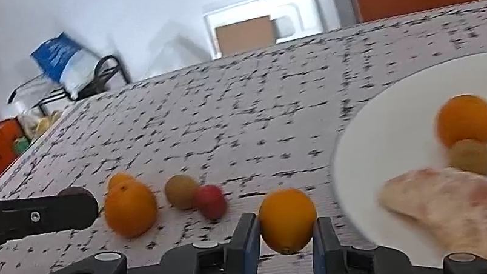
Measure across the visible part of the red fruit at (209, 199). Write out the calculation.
True size ≈ 2.5 cm
Edge pixels: (202, 186), (219, 219)
Size in pixels = √((219 − 202)² + (219 − 186)²) = 37 px
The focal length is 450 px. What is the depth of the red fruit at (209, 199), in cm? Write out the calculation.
Distance = focal length × true size ÷ size in pixels = 450 × 2.5 ÷ 37 = 30.4 cm
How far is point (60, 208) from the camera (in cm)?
18.9
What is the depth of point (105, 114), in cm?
55.8
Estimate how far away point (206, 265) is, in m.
0.095
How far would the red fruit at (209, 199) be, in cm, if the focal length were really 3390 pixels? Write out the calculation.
Distance = focal length × true size ÷ size in pixels = 3390 × 2.5 ÷ 37 = 229.1 cm
